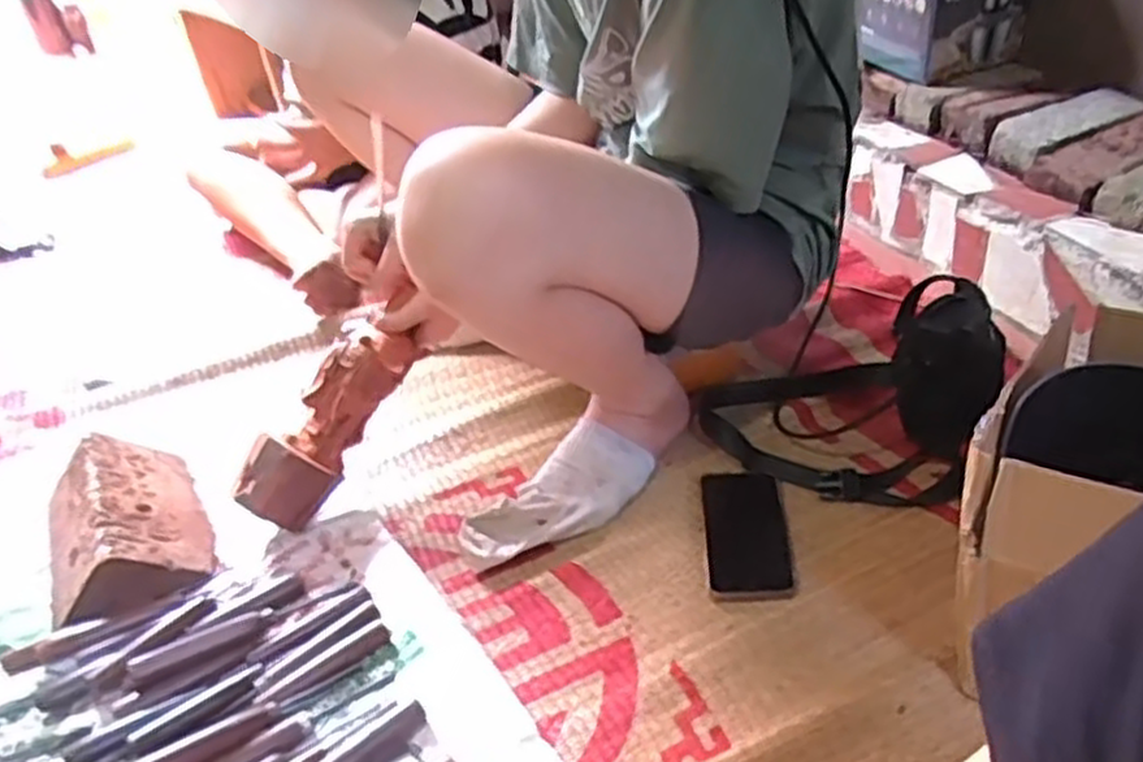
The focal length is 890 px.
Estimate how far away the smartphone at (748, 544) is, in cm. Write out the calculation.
Edges: (748, 472), (748, 600)
Actual size parallel to the image plane ≈ 11.8 cm
Size in pixels = 600 − 472 = 128 px
Distance = focal length × actual size / size in pixels = 890 × 11.8 / 128 = 82.0 cm
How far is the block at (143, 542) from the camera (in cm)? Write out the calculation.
Edges: (97, 433), (97, 618)
Actual size parallel to the image plane ≈ 17.4 cm
Size in pixels = 618 − 433 = 185 px
Distance = focal length × actual size / size in pixels = 890 × 17.4 / 185 = 83.7 cm
